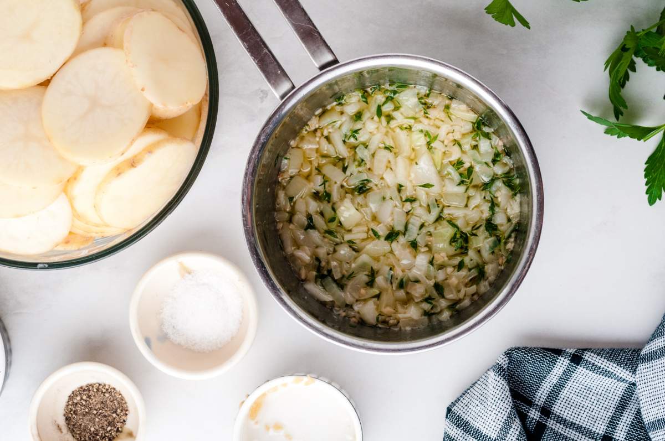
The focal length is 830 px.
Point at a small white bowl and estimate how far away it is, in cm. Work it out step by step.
Position in the image: (153, 324)
Edges: (152, 268), (225, 371)
Size in pixels = sqrt((225 - 152)^2 + (371 - 268)^2) = 126 px
Actual size ≈ 8.2 cm
Distance = focal length * actual size / size in pixels = 830 * 8.2 / 126 = 54.0 cm
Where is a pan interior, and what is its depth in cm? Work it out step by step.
Position in the image: (269, 184)
Edges: (311, 317), (421, 68)
Size in pixels = sqrt((421 - 311)^2 + (317 - 68)^2) = 272 px
Actual size ≈ 15.8 cm
Distance = focal length * actual size / size in pixels = 830 * 15.8 / 272 = 48.2 cm
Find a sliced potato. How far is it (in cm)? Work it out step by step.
Position in the image: (93, 108)
Edges: (80, 163), (108, 48)
Size in pixels = sqrt((108 - 80)^2 + (163 - 48)^2) = 118 px
Actual size ≈ 6.0 cm
Distance = focal length * actual size / size in pixels = 830 * 6.0 / 118 = 42.2 cm
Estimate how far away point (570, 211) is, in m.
0.547
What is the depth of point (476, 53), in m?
0.537
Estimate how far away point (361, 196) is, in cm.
51.3
